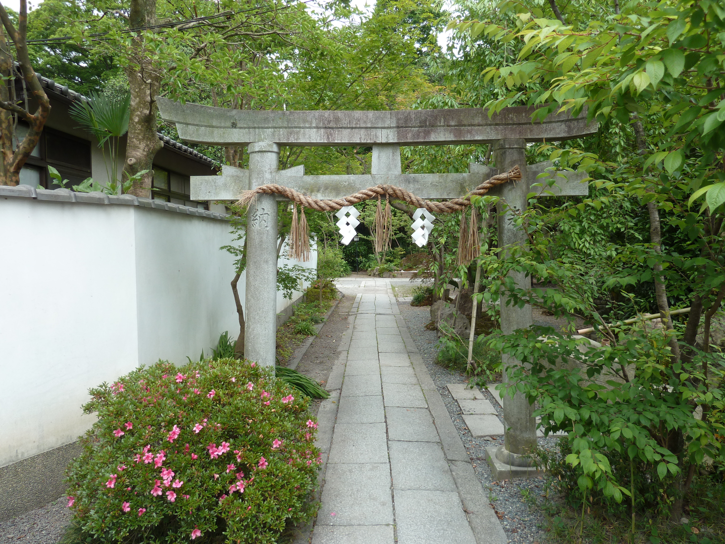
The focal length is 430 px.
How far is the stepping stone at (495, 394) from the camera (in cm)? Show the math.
Opposite edges: (492, 384), (502, 408)
Actual size ≈ 31.5 cm
Apparent size = √((502 - 492)² + (408 - 384)²) = 26 px
Depth = focal length · actual size / apparent size = 430 · 31.5 / 26 = 521.0 cm
